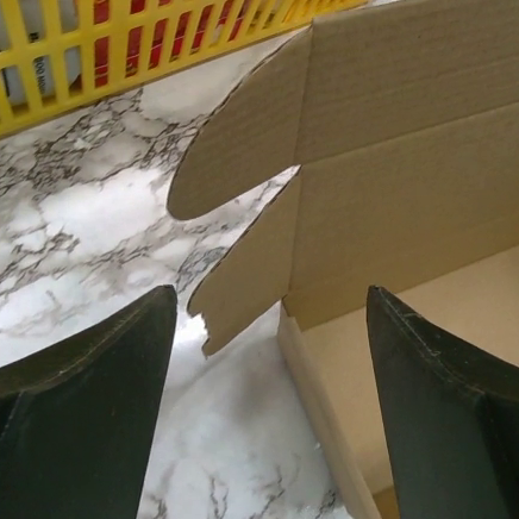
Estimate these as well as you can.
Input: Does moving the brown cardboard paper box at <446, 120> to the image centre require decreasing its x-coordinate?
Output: Yes.
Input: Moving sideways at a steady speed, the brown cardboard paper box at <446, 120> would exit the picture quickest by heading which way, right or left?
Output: Right.
